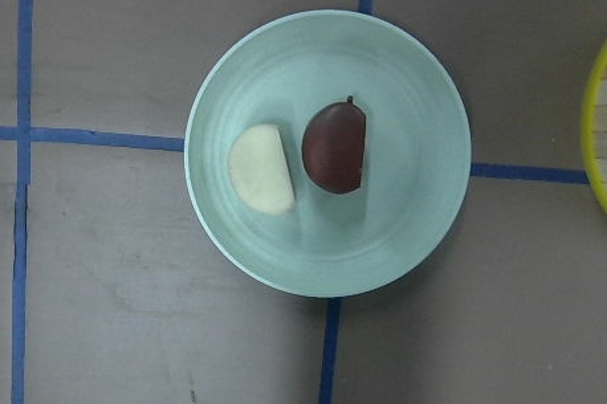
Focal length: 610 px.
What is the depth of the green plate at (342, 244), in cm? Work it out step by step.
Real size ≈ 20.0 cm
Opposite edges: (327, 11), (327, 296)
Size in the image = 296 − 11 = 285 px
Distance from the camera = focal length × real size ÷ size in the image = 610 × 20.0 ÷ 285 = 42.8 cm
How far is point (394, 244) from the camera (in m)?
0.453
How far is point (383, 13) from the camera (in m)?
0.438
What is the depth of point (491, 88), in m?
0.444
